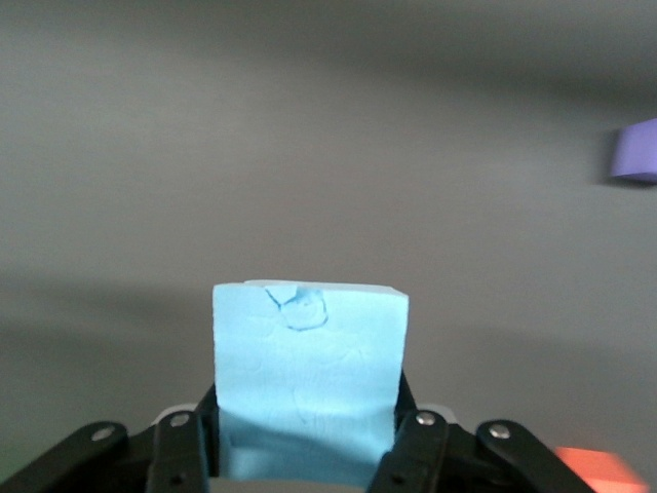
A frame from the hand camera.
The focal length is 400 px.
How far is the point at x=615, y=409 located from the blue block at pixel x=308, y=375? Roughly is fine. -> 0.56m
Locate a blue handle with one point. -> no blue handle in this image
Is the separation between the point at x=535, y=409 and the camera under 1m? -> yes
